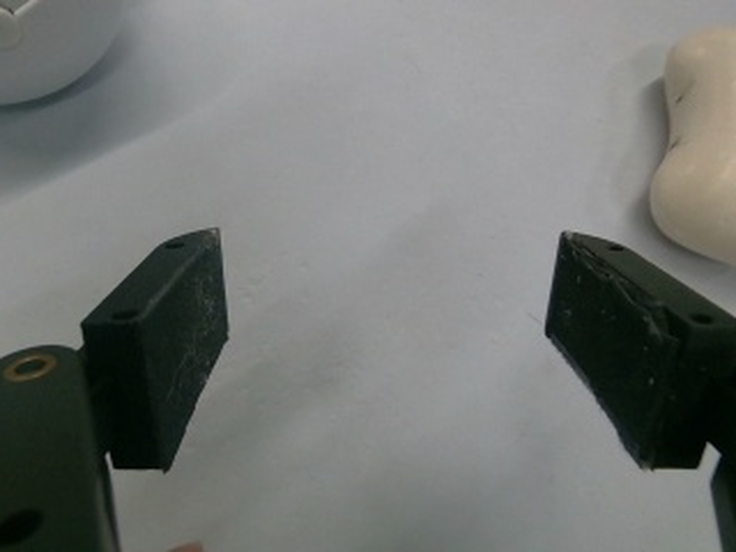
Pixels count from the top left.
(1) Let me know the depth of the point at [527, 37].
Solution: roughly 20.6cm
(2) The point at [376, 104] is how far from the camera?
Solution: roughly 18.3cm
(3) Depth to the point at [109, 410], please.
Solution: roughly 7.3cm
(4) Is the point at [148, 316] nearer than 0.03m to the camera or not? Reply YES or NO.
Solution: NO
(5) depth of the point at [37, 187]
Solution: roughly 15.3cm
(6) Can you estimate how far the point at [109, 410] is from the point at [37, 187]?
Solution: roughly 11.3cm
